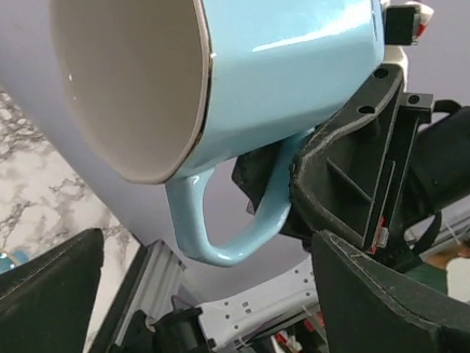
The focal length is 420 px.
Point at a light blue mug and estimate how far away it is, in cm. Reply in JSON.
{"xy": [212, 38], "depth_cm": 9.7}
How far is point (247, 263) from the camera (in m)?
0.92
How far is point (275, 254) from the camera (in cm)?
90.2
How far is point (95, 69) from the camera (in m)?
0.15
